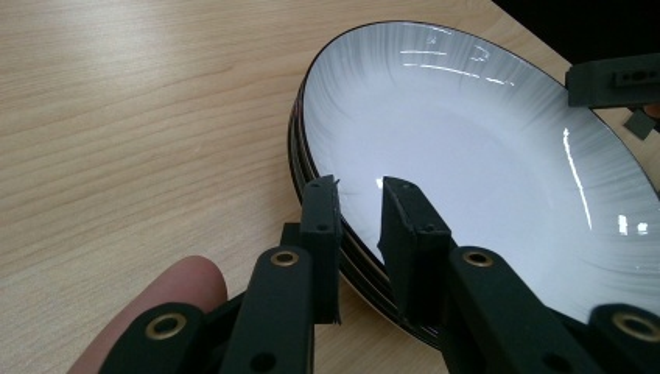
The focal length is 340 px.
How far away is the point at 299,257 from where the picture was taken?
2.73 inches

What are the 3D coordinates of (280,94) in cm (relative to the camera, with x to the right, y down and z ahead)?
(-3.0, -5.6, 20.3)

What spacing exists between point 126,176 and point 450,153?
168mm

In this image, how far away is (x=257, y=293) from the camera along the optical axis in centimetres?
6.0

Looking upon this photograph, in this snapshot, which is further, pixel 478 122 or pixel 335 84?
pixel 478 122

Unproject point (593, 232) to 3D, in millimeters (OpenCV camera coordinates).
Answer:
(140, 24, 178)

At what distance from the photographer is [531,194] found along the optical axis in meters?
0.195

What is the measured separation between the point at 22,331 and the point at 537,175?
24.8 cm

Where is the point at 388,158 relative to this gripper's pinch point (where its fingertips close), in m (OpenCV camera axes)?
(0.021, -0.023, 0.067)

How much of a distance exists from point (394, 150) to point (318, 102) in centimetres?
5.3

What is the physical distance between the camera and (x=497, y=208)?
18.7 centimetres

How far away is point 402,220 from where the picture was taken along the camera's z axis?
0.080 metres

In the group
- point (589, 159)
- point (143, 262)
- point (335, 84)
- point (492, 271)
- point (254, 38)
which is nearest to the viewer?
point (492, 271)

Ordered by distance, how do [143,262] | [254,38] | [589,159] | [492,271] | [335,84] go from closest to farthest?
[492,271] → [143,262] → [335,84] → [589,159] → [254,38]

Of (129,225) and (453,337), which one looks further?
(129,225)

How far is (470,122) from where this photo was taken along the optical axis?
209 mm

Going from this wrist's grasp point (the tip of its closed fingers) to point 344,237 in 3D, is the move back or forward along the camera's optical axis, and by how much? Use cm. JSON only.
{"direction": "back", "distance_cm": 2.1}

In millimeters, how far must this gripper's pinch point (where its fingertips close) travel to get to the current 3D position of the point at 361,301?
55

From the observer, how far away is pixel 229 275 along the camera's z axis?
13.8cm

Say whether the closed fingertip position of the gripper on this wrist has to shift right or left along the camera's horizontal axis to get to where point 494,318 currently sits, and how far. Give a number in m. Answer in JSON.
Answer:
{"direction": "right", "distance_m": 0.016}

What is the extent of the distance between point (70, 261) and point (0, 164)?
0.053m

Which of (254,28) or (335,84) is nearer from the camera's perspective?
(335,84)

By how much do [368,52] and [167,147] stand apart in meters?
0.113

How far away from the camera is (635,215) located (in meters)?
0.173

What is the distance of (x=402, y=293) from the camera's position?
79 millimetres

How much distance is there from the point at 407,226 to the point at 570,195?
16.5 cm

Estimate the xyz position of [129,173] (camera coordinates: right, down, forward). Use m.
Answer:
(-0.089, -0.006, 0.149)
